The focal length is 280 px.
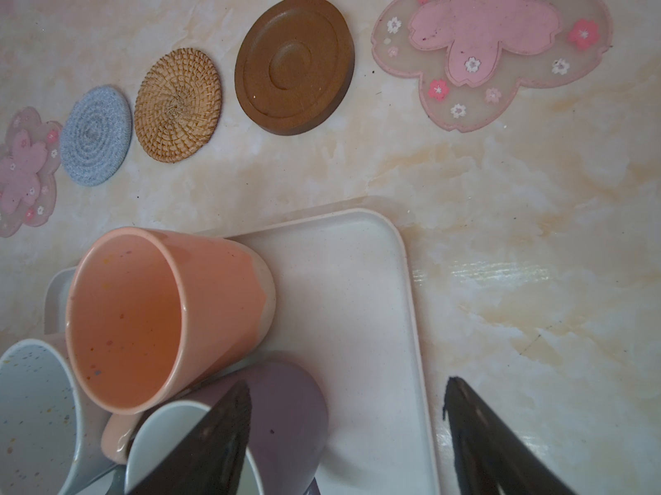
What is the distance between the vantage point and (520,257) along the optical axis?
6.77 inches

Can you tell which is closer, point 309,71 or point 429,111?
point 429,111

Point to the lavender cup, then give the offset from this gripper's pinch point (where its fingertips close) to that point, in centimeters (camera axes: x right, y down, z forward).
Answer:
(282, 407), offset (-3.3, 3.7, 6.7)

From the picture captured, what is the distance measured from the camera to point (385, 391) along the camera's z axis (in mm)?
192

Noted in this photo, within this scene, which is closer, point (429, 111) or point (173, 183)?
point (429, 111)

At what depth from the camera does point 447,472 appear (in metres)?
0.177

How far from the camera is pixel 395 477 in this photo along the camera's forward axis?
0.186 meters

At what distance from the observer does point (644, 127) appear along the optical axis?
0.507 ft

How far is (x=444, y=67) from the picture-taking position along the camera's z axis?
0.196 meters

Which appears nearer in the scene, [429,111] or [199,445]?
[199,445]

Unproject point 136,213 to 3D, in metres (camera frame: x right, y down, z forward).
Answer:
(-0.196, -0.033, 0.292)

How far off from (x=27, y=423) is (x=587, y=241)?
1.218ft

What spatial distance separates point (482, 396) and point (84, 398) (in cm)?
23.0

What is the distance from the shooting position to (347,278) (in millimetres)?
208

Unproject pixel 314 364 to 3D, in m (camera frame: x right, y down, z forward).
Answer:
(-0.011, 0.082, 0.212)

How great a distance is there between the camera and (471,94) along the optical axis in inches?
7.44

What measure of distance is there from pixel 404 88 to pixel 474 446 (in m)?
0.210

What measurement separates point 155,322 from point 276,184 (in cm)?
13.2
